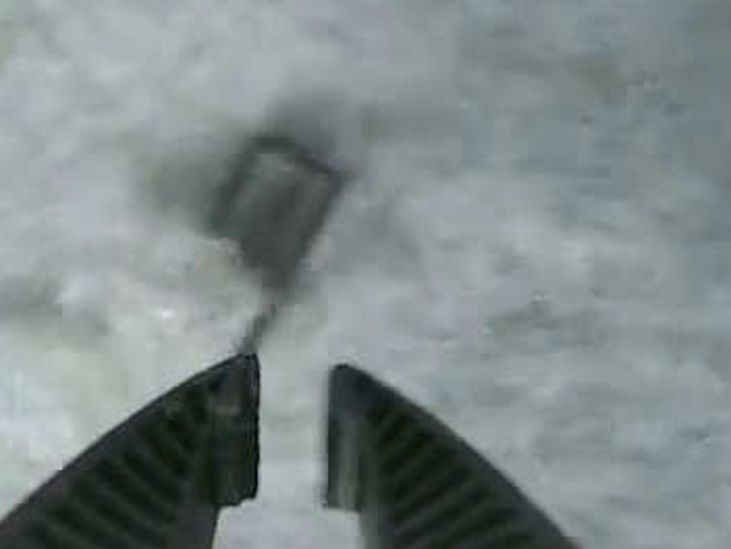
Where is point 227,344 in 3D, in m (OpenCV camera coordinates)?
(-0.026, 0.013, 0.173)

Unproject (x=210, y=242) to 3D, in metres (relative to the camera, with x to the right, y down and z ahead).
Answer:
(-0.028, -0.006, 0.168)

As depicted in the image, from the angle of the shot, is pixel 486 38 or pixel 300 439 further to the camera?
pixel 300 439

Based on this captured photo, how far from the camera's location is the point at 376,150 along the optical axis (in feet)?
0.533

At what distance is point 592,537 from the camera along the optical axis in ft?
0.589

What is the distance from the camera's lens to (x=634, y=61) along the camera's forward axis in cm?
15.5

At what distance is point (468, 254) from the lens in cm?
16.7

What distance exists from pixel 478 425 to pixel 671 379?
0.116 feet

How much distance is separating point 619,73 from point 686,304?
42 mm

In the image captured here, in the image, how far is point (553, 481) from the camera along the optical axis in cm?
17.7

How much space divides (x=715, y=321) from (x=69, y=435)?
121mm

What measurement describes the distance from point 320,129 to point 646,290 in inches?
2.51

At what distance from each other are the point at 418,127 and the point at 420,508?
77 mm

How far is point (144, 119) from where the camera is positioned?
16.2 cm

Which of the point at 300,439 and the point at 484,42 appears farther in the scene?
the point at 300,439

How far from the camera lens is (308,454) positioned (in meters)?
0.178

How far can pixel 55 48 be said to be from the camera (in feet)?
0.524

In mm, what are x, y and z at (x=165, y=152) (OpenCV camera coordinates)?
(-35, -21, 164)

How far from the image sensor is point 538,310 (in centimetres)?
16.8

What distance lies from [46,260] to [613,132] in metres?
0.103
